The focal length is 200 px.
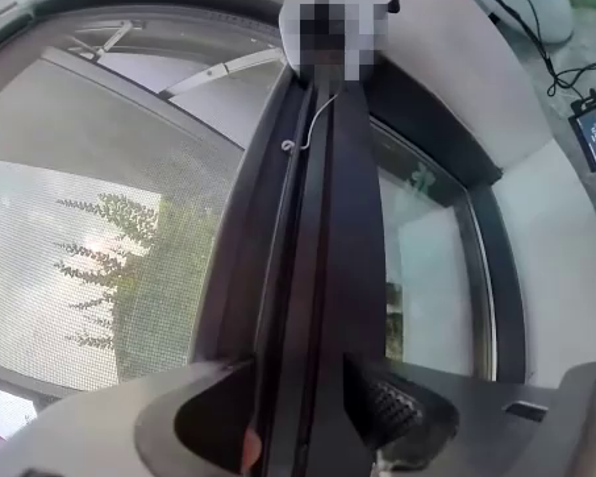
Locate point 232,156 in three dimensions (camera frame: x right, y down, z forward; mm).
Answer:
(-178, -224, 513)

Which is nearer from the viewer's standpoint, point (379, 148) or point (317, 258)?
point (317, 258)

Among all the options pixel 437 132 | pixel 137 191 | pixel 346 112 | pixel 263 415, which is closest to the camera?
pixel 263 415

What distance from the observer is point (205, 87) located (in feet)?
1.294

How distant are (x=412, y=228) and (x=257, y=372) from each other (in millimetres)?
618

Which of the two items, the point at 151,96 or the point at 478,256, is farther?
the point at 478,256

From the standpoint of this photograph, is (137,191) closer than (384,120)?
Yes

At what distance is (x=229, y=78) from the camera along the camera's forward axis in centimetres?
37.8

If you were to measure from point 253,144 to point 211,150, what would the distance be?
0.448m

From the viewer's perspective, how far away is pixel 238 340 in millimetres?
92

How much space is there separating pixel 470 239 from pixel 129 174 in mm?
972

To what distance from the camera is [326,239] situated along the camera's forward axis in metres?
0.125

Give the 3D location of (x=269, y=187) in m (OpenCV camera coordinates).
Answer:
(-0.018, -0.032, 0.124)

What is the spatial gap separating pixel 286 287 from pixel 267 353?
0.120ft

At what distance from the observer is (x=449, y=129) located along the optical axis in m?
0.428

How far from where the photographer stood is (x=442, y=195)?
0.629 meters

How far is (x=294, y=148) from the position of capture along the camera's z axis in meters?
0.140

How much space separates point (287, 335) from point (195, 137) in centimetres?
56.9

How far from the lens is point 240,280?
4.04 inches

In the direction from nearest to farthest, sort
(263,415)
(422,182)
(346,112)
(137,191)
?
(263,415), (346,112), (137,191), (422,182)

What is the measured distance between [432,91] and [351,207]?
47.6 cm

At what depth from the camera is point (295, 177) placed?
132mm

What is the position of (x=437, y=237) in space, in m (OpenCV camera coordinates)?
(0.461, -0.009, 0.580)
